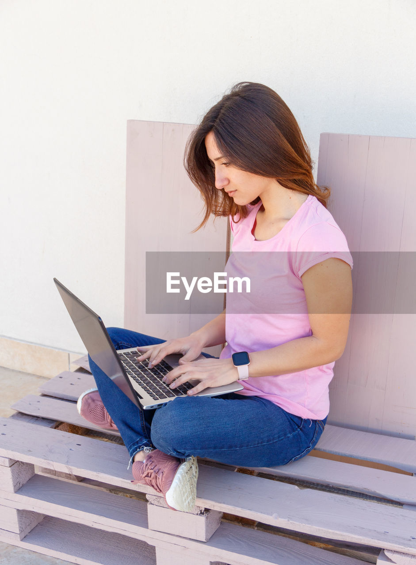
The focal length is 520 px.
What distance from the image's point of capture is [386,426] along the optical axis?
1.81 meters

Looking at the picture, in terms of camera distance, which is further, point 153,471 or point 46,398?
point 46,398

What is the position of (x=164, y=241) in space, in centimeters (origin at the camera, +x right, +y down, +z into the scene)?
(-17, -16, 209)

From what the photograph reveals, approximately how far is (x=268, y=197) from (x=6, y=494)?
1.28 m

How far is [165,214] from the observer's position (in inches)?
81.3

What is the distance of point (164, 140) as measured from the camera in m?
2.01

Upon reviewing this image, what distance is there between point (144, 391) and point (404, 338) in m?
0.87

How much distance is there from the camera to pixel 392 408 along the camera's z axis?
5.87 feet

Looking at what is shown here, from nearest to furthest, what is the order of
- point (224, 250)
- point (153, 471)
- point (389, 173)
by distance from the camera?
point (153, 471), point (389, 173), point (224, 250)

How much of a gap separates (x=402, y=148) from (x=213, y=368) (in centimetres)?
91

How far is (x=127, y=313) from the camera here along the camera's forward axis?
87.4 inches

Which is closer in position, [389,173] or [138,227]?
[389,173]

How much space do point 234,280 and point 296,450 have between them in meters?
0.56

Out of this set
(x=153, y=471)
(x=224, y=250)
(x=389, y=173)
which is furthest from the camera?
(x=224, y=250)

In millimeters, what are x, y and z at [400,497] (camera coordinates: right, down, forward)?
(536, 599, 1451)

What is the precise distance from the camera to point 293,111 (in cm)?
204

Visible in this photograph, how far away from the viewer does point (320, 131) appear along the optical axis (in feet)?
6.53

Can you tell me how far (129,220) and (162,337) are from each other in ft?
1.66

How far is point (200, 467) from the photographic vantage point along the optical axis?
1.59m

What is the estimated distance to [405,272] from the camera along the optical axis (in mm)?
1700

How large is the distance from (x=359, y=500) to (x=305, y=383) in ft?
1.14

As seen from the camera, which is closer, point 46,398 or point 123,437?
point 123,437

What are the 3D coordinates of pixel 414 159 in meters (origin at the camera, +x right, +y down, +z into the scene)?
(0.65, -0.39, 1.63)
